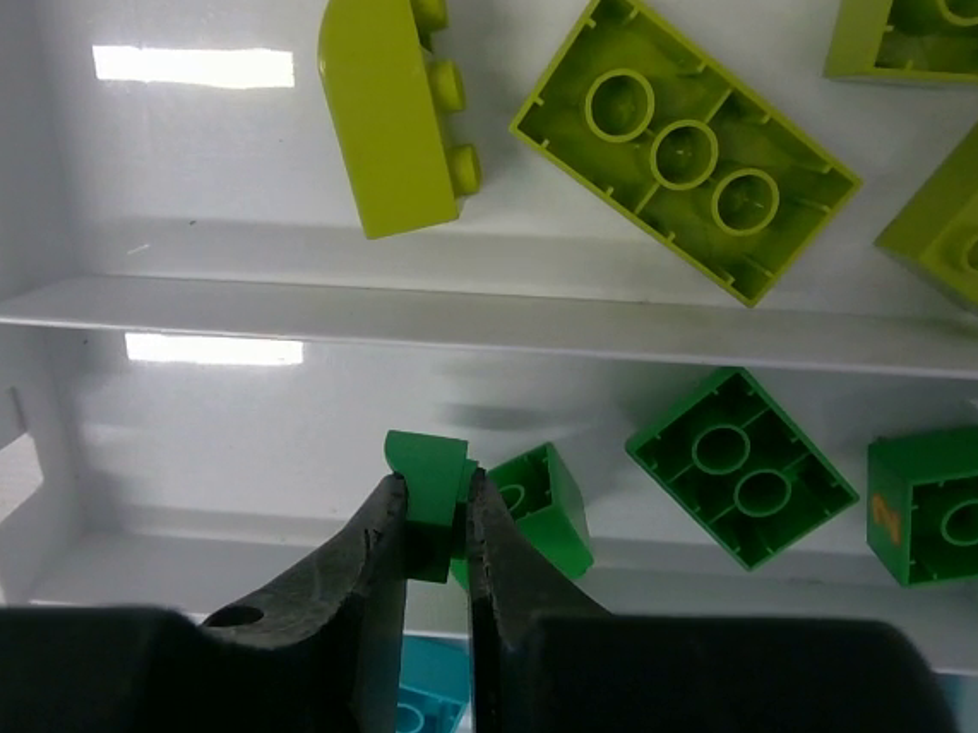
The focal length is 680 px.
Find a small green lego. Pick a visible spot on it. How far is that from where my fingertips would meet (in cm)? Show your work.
Where the fingertips would meet: at (438, 491), depth ≈ 14.9 cm
Small green lego: at (930, 480), depth ≈ 15.3 cm
Ahead = object depth − fingertip depth = 15.3 − 14.9 = 0.4 cm
Right of the fingertips ≈ 11.3 cm
Down from the fingertips ≈ -0.2 cm
Total distance = √(ahead² + right² + down²) = √(0.4² + 11.3² + (-0.2)²) = 11.3 cm
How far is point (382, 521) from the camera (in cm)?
11.2
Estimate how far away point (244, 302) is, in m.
0.153
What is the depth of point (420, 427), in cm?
18.2
